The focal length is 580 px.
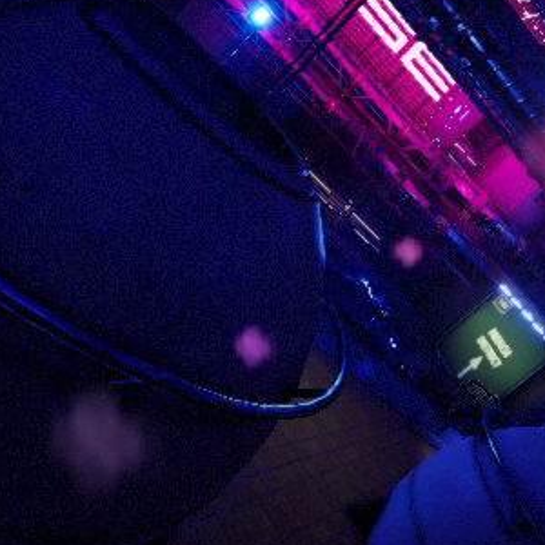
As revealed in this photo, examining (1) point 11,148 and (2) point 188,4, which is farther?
(2) point 188,4

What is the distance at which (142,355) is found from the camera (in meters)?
4.85

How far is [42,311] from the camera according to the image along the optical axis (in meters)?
3.96

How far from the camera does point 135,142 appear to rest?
15.9 ft

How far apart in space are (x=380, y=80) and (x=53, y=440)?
4152 cm

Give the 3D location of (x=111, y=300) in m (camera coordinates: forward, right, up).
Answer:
(4.64, -1.20, -0.23)

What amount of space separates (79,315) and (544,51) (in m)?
13.9

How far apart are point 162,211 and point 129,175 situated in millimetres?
369

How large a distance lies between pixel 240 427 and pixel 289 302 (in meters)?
1.38

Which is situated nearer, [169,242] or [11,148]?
[11,148]

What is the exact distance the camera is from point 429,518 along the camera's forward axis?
10.4 meters

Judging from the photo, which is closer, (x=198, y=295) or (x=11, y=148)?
(x=11, y=148)

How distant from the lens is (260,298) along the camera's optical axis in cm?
564

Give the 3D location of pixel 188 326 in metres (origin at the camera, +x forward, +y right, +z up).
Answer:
(5.03, -0.69, -0.46)

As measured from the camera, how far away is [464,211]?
36406mm

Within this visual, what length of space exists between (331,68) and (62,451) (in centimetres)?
3888

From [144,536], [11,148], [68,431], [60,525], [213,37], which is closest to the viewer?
[11,148]

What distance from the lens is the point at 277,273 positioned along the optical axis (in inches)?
229

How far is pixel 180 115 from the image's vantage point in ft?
17.0

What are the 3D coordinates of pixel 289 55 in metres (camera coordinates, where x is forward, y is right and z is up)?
(39.14, 1.37, 14.28)

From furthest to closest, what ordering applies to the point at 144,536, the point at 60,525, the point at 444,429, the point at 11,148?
the point at 444,429, the point at 144,536, the point at 60,525, the point at 11,148

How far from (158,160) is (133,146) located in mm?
224

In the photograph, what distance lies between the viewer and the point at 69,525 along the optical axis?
5218mm
